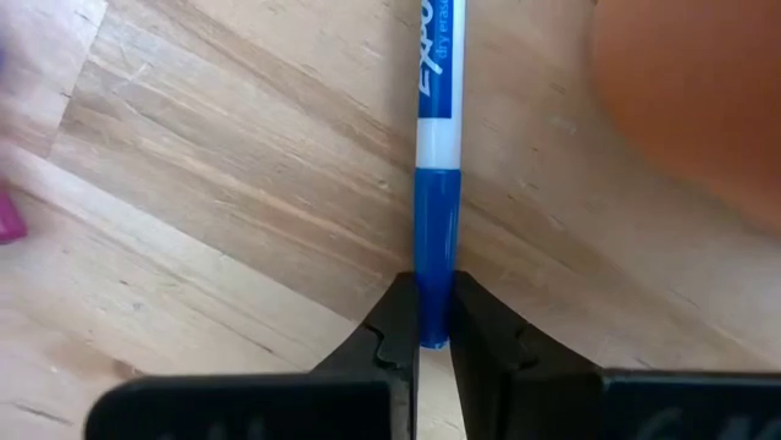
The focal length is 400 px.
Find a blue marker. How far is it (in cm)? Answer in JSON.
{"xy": [443, 23], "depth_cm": 8.7}
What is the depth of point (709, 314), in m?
0.115
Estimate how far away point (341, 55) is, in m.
0.102
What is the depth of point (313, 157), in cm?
10.6
